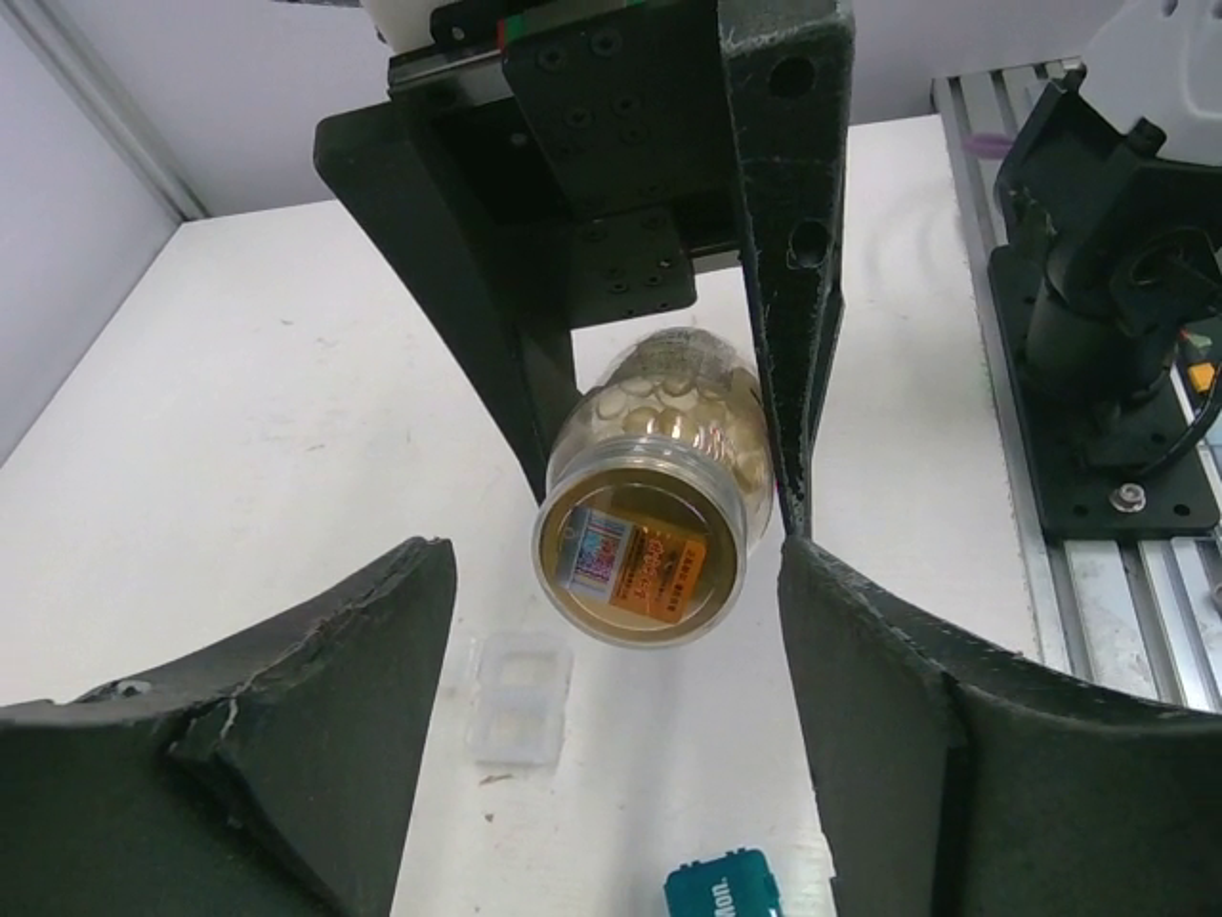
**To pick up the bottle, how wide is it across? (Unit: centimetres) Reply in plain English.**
I'd estimate 4.8 cm.

